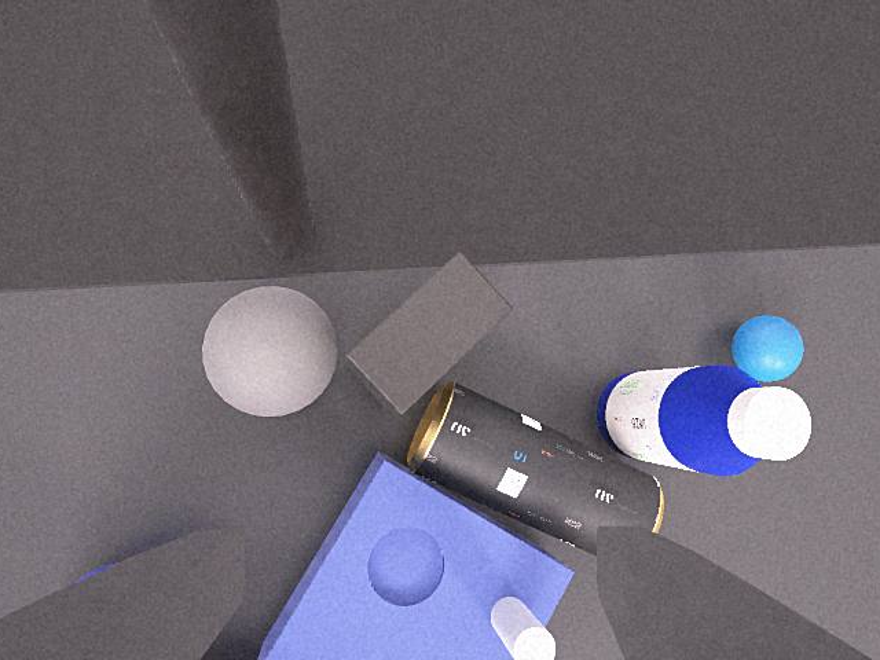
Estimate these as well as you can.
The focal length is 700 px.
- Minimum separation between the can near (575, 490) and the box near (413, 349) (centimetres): 0.9cm
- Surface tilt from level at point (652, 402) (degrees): 90°
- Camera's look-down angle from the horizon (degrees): 80°
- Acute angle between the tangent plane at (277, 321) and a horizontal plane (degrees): 24°
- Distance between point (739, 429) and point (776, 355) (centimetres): 13.3cm
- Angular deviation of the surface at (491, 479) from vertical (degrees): 63°
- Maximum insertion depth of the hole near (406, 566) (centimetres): 0.5cm
